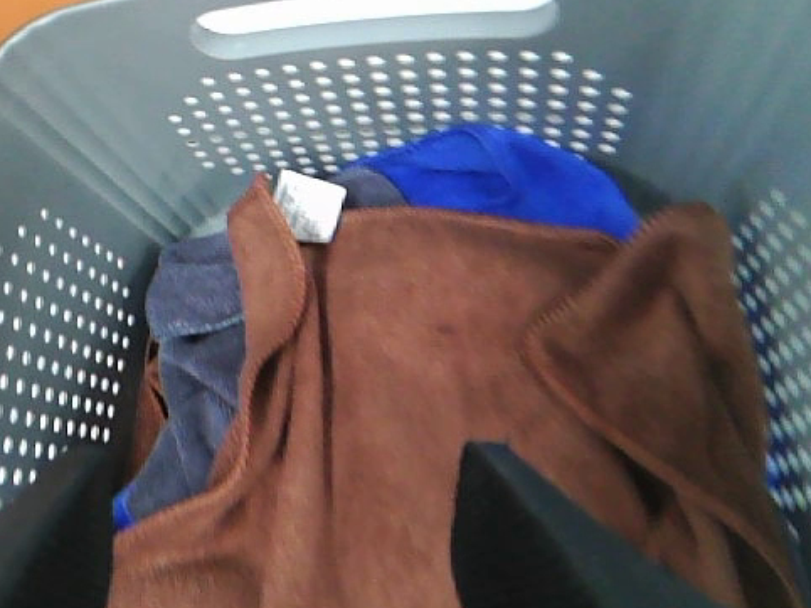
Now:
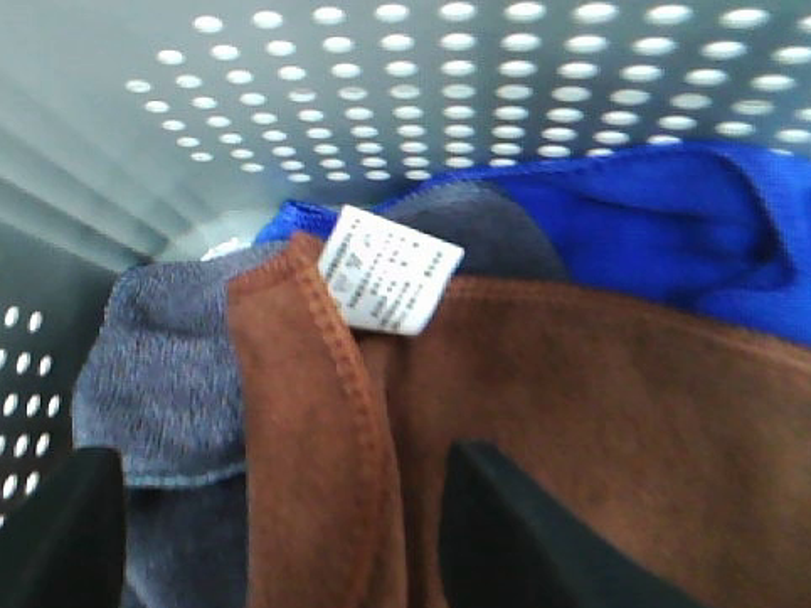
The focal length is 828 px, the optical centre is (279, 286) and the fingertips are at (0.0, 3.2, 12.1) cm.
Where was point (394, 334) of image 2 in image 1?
[317, 242]
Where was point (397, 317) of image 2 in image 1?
[317, 230]
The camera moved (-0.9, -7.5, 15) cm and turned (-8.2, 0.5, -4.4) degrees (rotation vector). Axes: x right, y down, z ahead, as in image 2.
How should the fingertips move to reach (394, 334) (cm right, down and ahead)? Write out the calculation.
Match in image 1: (317, 242)
Lens distortion: small
Without the rotation = (317, 242) rotated by (8.2, -0.5, 4.4) degrees = (318, 124)
Shift in y = 124 − 334 = -210 px
Pixels from centre = 124 − 286 = -162 px
Depth = (focal length × move down − pixels from centre × move ahead) ÷ shift = (828 × (-7.5) − (-162) × 15) ÷ (-210) = (-6210 − (-2430)) ÷ (-210) = -3780 ÷ (-210) = 18.0 cm
Right of the camera = (x − centre x) × depth ÷ focal length = (394 − 279) × 18.0 ÷ 828 = 2.5 cm
Down from the camera = (y − centre y) × depth ÷ focal length = (334 − 286) × 18.0 ÷ 828 = 1.0 cm
Offset = (right, down, depth) − fingertips = (2.5, 1.0, 18.0) − (0.0, 3.2, 12.1) = (2.5, -2.2, 5.9) cm
Between the fingers? no
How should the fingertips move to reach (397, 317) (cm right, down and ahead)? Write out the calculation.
Match in image 1: (317, 230)
Lens distortion: small
Without the rotation = (317, 230) rotated by (8.2, -0.5, 4.4) degrees = (319, 112)
Shift in y = 112 − 317 = -205 px
Pixels from centre = 112 − 286 = -174 px
Depth = (focal length × move down − pixels from centre × move ahead) ÷ shift = (828 × (-7.5) − (-174) × 15) ÷ (-205) = (-6210 − (-2610)) ÷ (-205) = -3600 ÷ (-205) = 17.6 cm
Right of the camera = (x − centre x) × depth ÷ focal length = (397 − 279) × 17.6 ÷ 828 = 2.5 cm
Down from the camera = (y − centre y) × depth ÷ focal length = (317 − 286) × 17.6 ÷ 828 = 0.7 cm
Offset = (right, down, depth) − fingertips = (2.5, 0.7, 17.6) − (0.0, 3.2, 12.1) = (2.5, -2.5, 5.5) cm
Between the fingers? no
